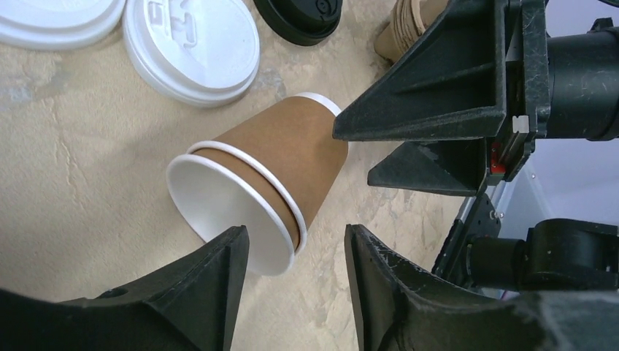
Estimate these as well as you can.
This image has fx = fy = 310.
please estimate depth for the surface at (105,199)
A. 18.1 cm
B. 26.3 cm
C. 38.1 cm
A
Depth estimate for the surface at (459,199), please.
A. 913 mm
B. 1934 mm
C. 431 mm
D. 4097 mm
C
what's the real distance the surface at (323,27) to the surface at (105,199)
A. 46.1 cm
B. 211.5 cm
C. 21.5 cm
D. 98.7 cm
C
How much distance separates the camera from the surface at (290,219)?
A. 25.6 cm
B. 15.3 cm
B
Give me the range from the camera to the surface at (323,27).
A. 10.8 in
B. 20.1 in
A
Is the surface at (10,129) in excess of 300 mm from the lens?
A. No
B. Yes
A
